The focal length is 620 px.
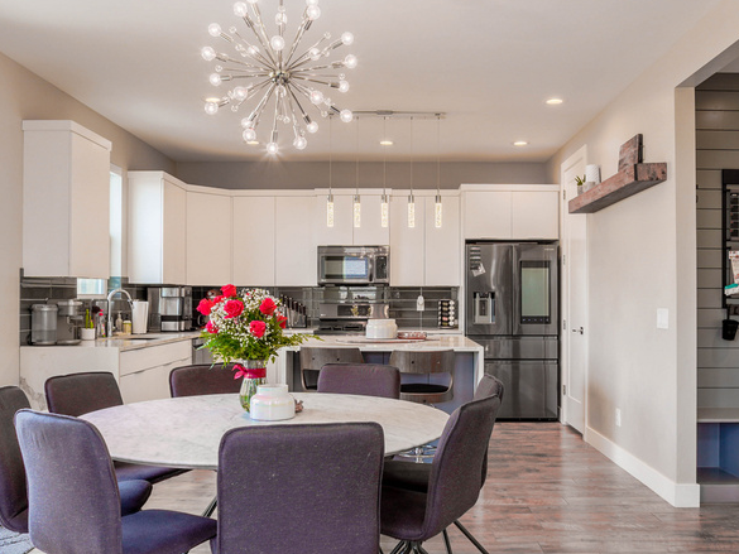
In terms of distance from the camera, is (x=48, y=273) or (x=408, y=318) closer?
(x=48, y=273)

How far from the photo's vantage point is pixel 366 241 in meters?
6.31

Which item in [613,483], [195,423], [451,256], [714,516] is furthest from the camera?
[451,256]

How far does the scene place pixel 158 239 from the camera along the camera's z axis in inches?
219

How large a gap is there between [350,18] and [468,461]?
2.33 m

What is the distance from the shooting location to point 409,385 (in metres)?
4.31

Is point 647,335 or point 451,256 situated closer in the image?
point 647,335

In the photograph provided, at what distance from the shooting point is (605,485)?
149 inches

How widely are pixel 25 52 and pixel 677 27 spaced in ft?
12.1

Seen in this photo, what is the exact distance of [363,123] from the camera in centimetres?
521

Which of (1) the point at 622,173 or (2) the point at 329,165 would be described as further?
(2) the point at 329,165

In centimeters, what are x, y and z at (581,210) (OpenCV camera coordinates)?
(167, -52, 480)

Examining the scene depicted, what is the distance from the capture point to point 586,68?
12.7ft

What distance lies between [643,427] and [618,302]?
0.90 m

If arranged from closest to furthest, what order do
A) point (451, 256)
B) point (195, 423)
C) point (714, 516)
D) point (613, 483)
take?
point (195, 423) < point (714, 516) < point (613, 483) < point (451, 256)

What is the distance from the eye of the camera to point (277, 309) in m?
2.43

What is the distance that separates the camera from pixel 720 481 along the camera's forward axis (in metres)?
3.50

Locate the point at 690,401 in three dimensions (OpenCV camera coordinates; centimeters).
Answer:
(179, 70, 334)

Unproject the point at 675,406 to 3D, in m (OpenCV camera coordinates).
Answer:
(1.72, 0.73, 3.37)

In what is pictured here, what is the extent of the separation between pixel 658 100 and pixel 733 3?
82 cm

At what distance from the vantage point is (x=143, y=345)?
4.30m

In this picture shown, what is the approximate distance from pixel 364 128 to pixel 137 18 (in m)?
2.37

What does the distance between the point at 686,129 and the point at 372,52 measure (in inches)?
72.8
